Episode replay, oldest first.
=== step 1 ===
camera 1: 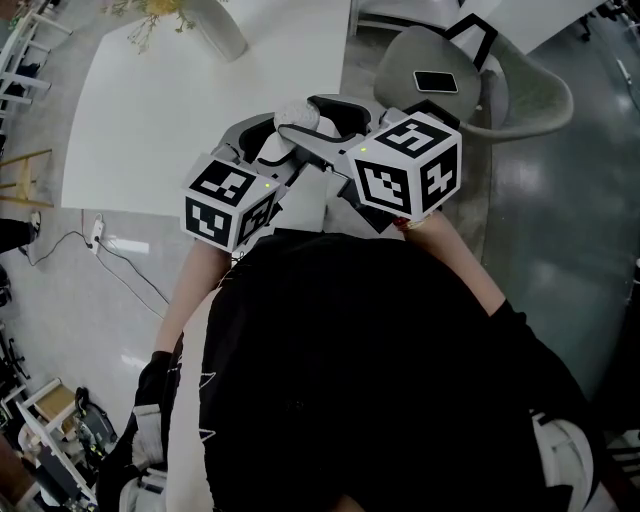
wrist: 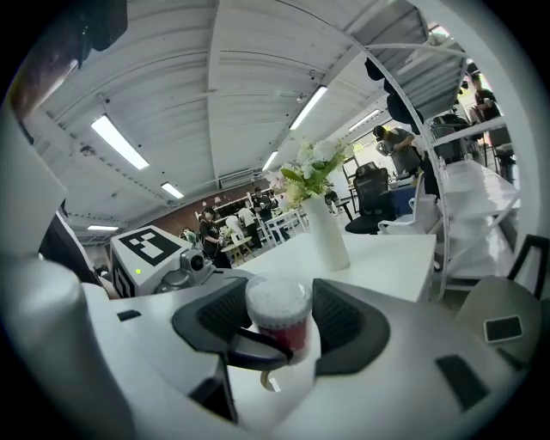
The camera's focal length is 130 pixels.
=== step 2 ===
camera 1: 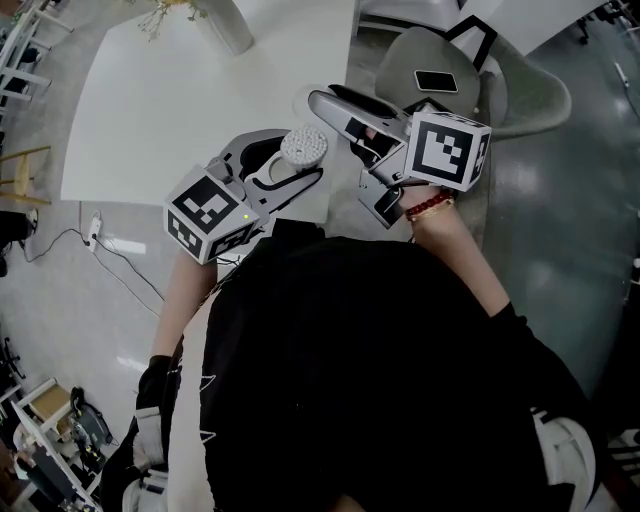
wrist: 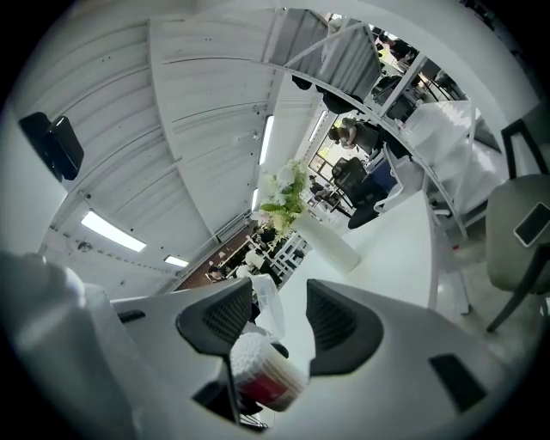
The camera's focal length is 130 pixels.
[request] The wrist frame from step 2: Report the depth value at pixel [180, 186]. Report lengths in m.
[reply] 2.04 metres from the camera.
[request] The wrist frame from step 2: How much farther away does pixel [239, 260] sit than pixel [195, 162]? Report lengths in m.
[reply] 2.33 metres, approximately.
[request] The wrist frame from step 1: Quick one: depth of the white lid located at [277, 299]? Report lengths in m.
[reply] 0.08 metres, roughly.
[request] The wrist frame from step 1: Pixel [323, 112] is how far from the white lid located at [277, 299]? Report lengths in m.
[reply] About 4.05 metres apart.
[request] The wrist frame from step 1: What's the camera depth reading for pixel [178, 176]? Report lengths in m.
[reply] It's 2.98 metres away.
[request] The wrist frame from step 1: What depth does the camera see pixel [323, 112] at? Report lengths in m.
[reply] Close to 2.75 metres.
